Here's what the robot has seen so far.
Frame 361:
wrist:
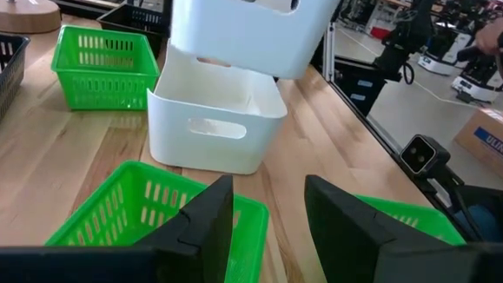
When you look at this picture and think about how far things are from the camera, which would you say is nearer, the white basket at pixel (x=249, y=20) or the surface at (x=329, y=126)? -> The white basket at pixel (x=249, y=20)
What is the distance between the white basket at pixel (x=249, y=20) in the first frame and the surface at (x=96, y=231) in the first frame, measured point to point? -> 17.3 centimetres
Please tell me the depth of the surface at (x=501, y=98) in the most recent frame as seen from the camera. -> 356.0 centimetres
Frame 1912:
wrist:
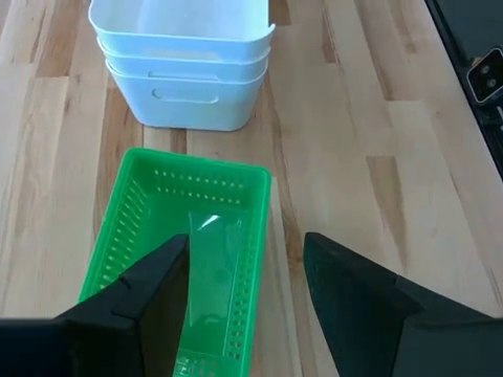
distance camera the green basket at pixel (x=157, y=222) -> 29.8 centimetres
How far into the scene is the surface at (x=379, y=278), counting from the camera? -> 7.5 centimetres
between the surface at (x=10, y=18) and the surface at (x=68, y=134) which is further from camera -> The surface at (x=10, y=18)
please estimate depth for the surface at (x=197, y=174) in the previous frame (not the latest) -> 29.7 centimetres
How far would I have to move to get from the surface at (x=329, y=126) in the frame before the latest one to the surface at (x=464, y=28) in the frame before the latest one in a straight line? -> 402.3 centimetres
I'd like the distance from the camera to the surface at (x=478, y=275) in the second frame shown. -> 31.7 centimetres
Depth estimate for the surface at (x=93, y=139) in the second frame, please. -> 33.2 centimetres
